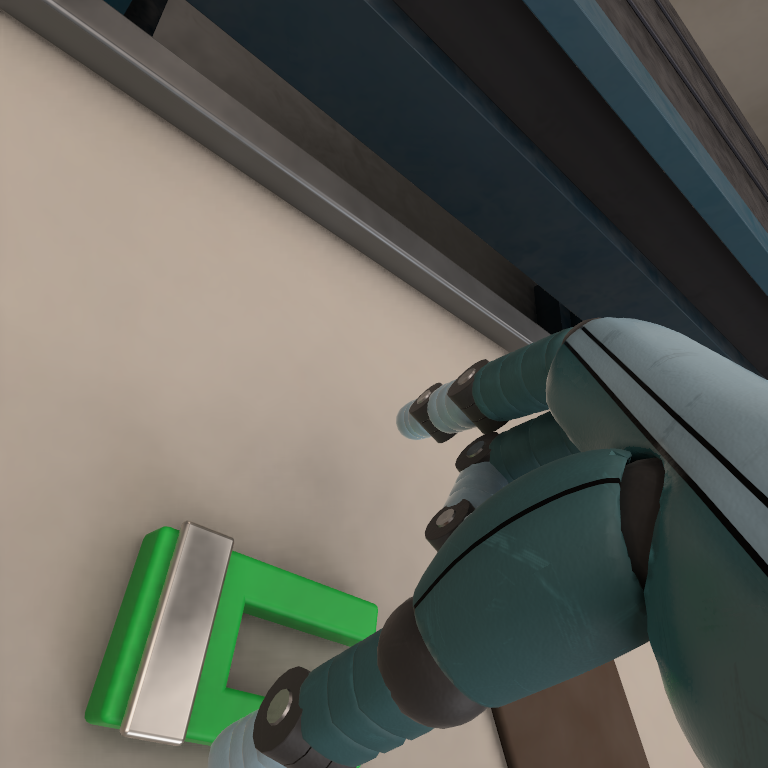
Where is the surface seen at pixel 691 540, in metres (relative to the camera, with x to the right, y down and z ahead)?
(0.032, 0.016, 0.065)

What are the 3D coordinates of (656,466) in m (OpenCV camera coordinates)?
(0.034, 0.010, 0.079)

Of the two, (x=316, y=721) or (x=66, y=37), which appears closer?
(x=316, y=721)

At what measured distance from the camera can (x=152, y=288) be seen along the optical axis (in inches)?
7.59

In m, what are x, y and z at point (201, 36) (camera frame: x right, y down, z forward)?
(-0.422, -0.804, 1.462)

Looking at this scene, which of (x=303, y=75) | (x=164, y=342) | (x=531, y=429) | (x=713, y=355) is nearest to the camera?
(x=713, y=355)

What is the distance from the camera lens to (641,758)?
0.27m

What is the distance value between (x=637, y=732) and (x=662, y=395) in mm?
256

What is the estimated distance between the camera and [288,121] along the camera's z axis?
1.57m

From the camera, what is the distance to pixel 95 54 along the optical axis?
0.20 m

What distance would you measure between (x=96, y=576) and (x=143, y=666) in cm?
2.7

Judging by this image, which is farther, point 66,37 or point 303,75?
point 303,75

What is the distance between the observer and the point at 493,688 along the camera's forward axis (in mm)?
83

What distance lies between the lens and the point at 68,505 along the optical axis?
0.15 meters

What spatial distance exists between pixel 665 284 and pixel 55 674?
1.13 m

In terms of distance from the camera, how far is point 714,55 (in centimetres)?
318.9

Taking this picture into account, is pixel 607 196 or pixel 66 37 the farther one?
pixel 607 196

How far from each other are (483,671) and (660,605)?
0.03 metres

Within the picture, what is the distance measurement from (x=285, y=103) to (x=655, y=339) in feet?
5.50

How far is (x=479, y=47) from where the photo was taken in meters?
0.78

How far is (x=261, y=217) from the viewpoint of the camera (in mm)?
238

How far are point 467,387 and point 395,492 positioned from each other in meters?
0.10

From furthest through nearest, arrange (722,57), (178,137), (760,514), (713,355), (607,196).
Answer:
(722,57), (607,196), (178,137), (713,355), (760,514)
